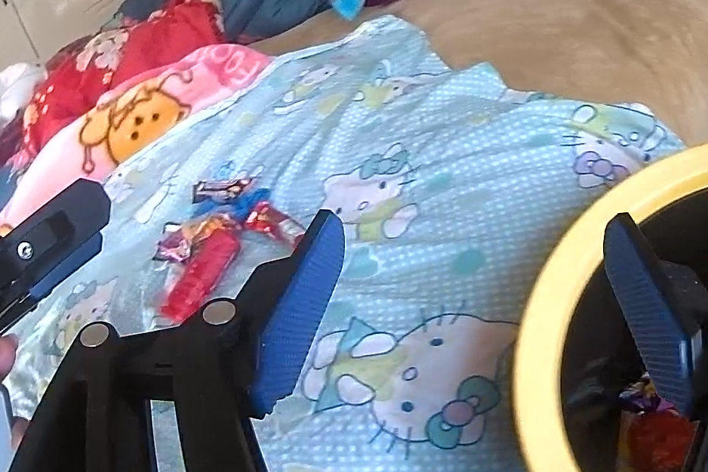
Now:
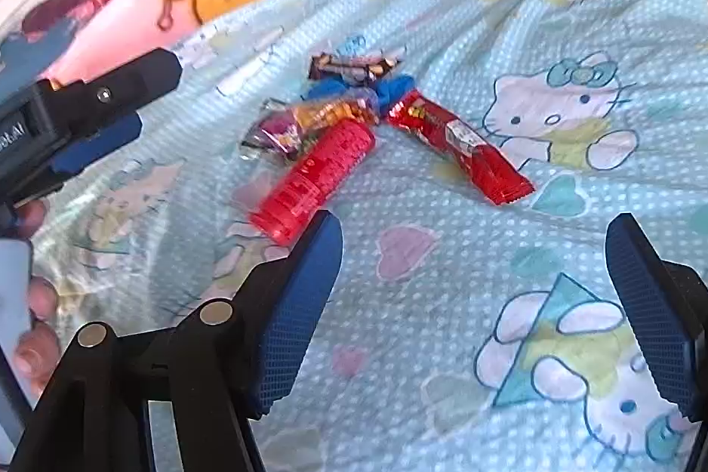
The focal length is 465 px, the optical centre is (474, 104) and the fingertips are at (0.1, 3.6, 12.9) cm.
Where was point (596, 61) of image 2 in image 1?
[394, 152]
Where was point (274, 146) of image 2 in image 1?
[172, 257]
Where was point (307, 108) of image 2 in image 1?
[190, 225]
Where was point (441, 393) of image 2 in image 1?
[283, 407]
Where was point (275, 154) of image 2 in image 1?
[176, 263]
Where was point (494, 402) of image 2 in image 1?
[315, 410]
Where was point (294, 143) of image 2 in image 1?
[186, 252]
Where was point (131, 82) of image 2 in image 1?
[54, 232]
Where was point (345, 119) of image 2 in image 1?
[217, 230]
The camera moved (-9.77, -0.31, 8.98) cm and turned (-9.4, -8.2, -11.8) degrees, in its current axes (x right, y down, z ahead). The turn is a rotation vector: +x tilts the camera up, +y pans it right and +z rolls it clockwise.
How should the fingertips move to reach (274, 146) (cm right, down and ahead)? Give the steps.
Match in image 1: (172, 257)
Lens distortion: too large to triangulate
Depth by eye ~ 29.6 cm
Right of the camera ~ -13.7 cm
Down from the camera ~ 2.9 cm
From the fingertips = (right, down, depth) - fingertips = (-13.7, 2.9, 29.6) - (0.1, 3.6, 12.9) = (-13.8, -0.7, 16.7) cm
Between the fingers? no
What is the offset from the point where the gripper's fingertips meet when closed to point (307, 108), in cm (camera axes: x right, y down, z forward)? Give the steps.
Match in image 1: (190, 225)
Lens distortion: too large to triangulate
Depth by eye ~ 29.7 cm
Right of the camera ~ -11.2 cm
Down from the camera ~ 0.3 cm
From the fingertips = (right, down, depth) - fingertips = (-11.2, 0.3, 29.7) - (0.1, 3.6, 12.9) = (-11.3, -3.3, 16.8) cm
Between the fingers? no
